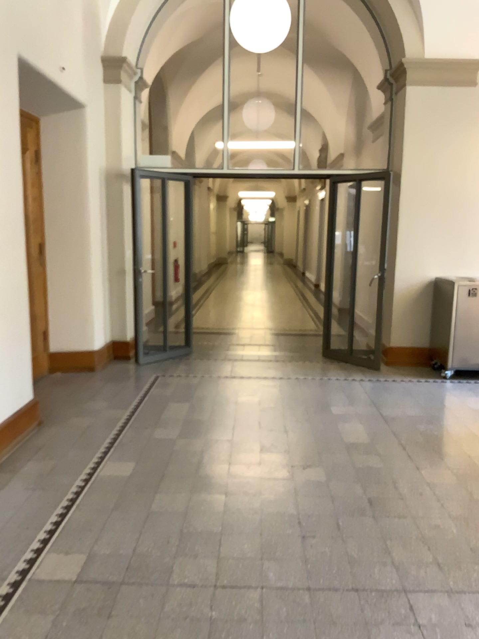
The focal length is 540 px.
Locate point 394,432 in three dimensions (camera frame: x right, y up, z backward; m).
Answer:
(1.17, -0.89, -4.02)

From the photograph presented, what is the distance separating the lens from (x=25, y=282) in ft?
12.7

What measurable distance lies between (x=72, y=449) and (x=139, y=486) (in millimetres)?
751

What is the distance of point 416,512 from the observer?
2.89 m

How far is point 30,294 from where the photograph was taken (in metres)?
4.63

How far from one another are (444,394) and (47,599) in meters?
3.79

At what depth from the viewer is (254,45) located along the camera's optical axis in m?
4.26

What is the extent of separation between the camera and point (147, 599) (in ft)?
7.19

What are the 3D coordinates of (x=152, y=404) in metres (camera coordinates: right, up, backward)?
(-0.74, -0.79, -4.60)

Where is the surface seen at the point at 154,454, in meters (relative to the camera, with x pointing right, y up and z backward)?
(-0.56, -0.95, -3.60)

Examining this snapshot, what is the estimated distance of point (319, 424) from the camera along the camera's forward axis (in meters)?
4.17

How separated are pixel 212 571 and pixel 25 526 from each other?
1010 millimetres

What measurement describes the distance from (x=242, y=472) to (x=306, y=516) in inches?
24.9

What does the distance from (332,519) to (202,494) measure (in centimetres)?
74

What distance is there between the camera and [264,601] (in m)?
2.18

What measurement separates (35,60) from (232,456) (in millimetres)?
3211

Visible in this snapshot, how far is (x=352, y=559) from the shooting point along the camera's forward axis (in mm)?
2455

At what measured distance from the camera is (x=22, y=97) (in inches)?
167
